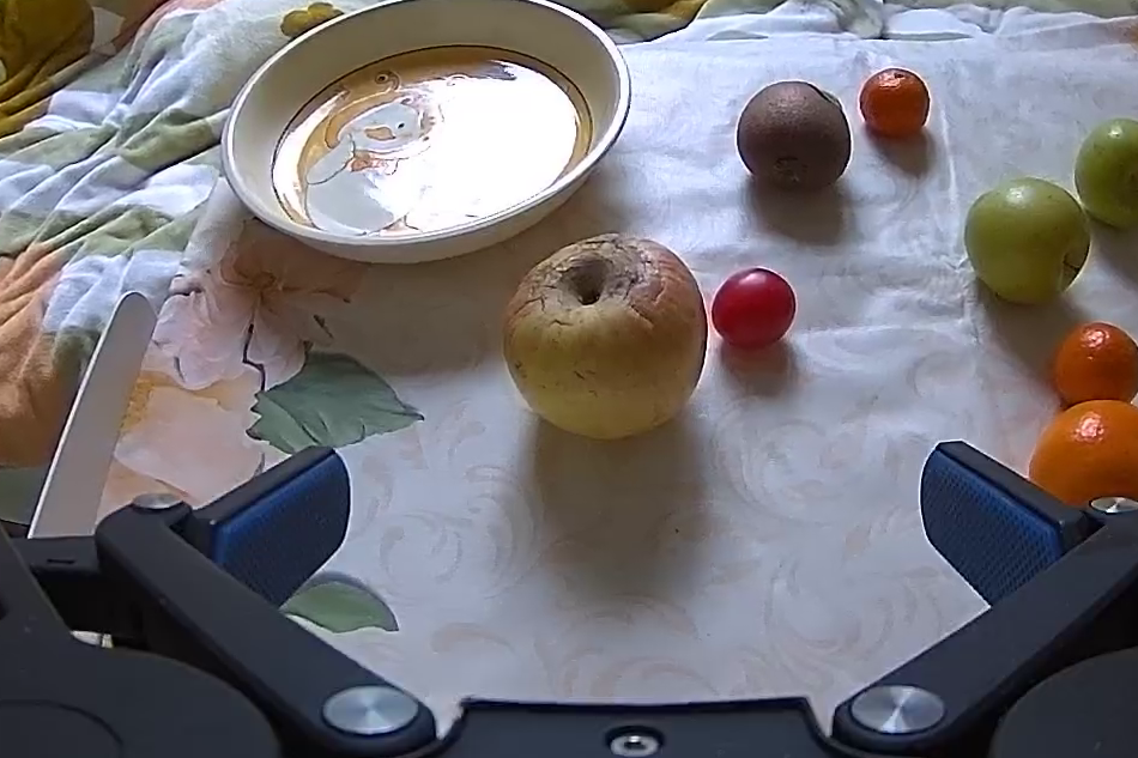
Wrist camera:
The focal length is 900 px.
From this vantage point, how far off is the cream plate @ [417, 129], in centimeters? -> It's roughly 43.1 centimeters from the lens.
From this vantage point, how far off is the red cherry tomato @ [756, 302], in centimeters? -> It's roughly 33.4 centimeters from the lens.
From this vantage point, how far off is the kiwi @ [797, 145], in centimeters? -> It's roughly 38.4 centimeters from the lens.
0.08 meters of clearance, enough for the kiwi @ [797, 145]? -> Yes.
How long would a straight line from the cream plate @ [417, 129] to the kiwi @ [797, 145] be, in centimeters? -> That's roughly 18.5 centimeters.
